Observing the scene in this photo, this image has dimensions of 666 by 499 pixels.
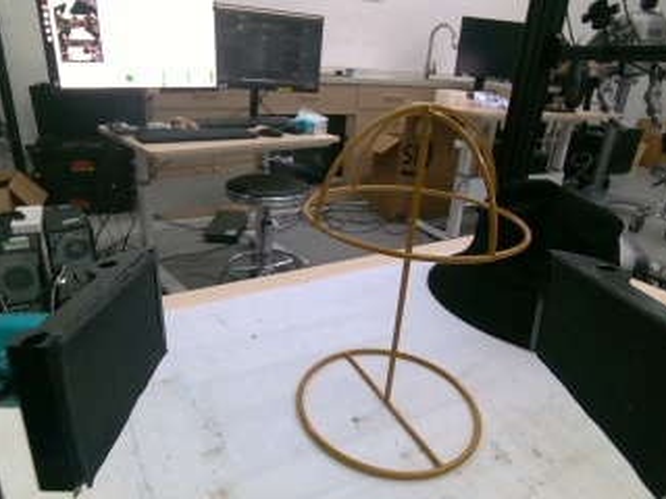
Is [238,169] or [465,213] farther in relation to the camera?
[465,213]

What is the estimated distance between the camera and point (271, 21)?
188.9 centimetres

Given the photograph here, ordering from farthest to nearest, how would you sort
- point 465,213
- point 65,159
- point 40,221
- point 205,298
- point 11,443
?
point 465,213, point 65,159, point 40,221, point 205,298, point 11,443

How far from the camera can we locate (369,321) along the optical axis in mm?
537

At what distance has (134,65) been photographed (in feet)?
5.267

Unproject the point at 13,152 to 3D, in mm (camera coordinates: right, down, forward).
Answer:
(-1912, -579, 2571)

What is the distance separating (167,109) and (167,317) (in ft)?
7.323

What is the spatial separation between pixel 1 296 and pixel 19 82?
1.881m

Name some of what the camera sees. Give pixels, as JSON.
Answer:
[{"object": "golden wire hat stand", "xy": [400, 312]}]

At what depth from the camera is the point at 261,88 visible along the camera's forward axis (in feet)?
6.509

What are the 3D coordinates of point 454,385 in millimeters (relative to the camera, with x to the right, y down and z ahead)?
(115, 130, 436)

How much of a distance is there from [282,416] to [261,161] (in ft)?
6.257

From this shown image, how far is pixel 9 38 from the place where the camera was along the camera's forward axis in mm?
2472

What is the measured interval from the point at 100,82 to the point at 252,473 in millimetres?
1638

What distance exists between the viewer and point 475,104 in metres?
2.877

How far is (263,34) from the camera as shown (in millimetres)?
1893

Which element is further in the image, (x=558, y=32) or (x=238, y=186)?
(x=238, y=186)

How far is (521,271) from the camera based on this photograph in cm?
56.3
